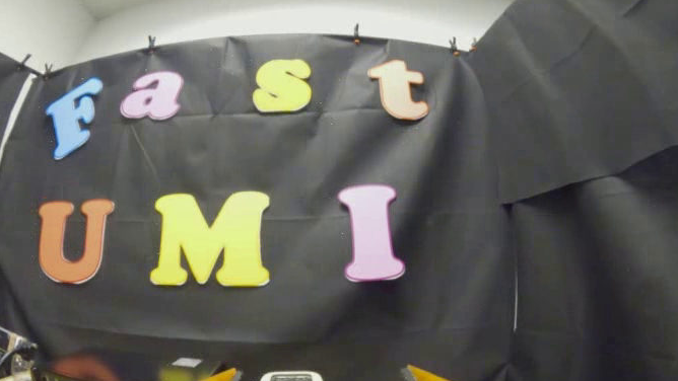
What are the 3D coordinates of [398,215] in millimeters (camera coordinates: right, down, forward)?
(168, 76, 909)

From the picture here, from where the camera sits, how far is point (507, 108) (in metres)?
0.926

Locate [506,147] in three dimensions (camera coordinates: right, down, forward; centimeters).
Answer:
(53.3, -17.6, 93.5)

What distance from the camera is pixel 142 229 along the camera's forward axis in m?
0.838

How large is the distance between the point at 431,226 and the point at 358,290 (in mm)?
300

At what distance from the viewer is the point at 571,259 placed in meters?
0.629

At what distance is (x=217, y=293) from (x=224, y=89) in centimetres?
75.9

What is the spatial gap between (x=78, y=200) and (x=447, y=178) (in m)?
1.172

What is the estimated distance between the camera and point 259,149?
38.01 inches

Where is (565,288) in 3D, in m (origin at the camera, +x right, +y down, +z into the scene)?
(0.573, 0.238, 0.629)

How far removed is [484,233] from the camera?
90.8 cm

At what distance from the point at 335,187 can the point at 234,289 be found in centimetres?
43.0

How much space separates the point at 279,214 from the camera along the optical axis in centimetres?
90.3

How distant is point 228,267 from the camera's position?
83.4cm

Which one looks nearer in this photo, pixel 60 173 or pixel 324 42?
pixel 60 173

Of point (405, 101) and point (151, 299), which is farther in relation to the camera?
point (405, 101)

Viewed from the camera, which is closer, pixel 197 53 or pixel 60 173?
pixel 60 173

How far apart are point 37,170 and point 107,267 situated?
48.9 centimetres

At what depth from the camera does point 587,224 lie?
1.940ft

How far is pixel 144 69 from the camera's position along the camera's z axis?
3.286 ft

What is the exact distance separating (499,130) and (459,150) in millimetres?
168
